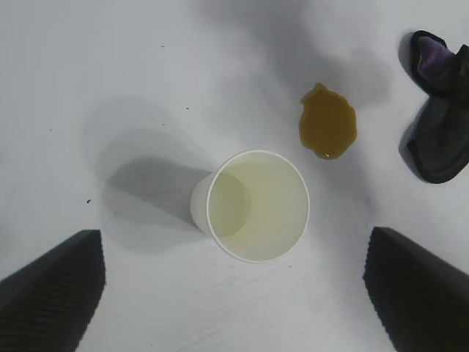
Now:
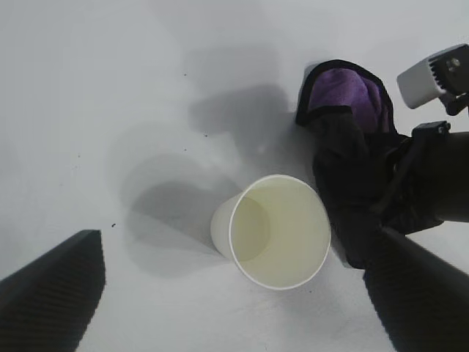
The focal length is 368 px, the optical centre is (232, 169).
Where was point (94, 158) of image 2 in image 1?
[67, 132]
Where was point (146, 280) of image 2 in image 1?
[123, 257]
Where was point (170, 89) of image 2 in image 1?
[146, 60]
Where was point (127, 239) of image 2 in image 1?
[104, 216]
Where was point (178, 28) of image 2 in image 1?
out of view
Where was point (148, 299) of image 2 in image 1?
[126, 276]
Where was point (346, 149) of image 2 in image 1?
moved
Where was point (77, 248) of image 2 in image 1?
on the gripper
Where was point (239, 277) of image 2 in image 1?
[219, 253]
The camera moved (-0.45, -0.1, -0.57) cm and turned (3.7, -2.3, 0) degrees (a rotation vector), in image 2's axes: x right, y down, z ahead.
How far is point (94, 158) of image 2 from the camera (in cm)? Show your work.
In image 1: (67, 132)
Lens distortion: small
With the camera's turn undone = (67, 132) rotated by (-3.7, 2.3, 0) degrees = (85, 156)
Parallax in x = 85 - 94 = -9 px, too small to triangulate
Depth ~ 27.6 cm
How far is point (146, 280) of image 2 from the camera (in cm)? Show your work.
In image 1: (123, 257)
Lens distortion: small
With the camera's turn undone = (123, 257) rotated by (-3.7, 2.3, 0) degrees = (137, 281)
Parallax in x = 137 - 146 = -9 px, too small to triangulate
Depth ~ 27.8 cm
